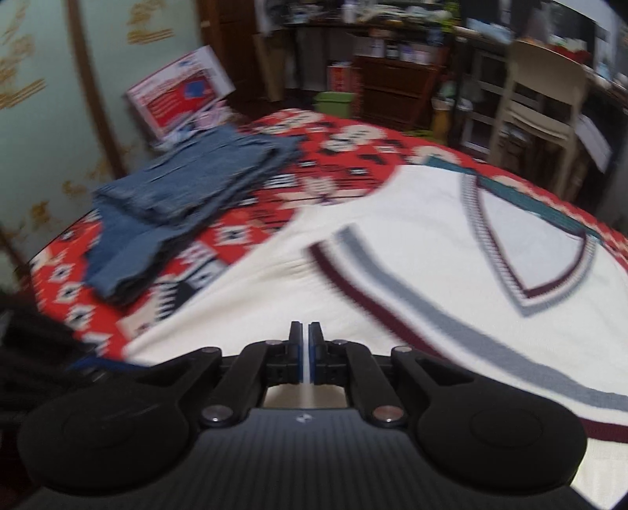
**Question:** Can you tell how far the surface at 275,224 is from the camera?
**Answer:** 0.288 metres

**Question:** Measure the surface at 149,285 to the surface at 404,383, straight line.
**Answer:** 0.233 metres

**Question:** Which is further into the scene, the surface at 146,111 or the surface at 245,401?
**Answer:** the surface at 146,111

**Question:** Need the farther of the surface at 149,285 and the surface at 404,383 from the camera.
**Answer:** the surface at 149,285

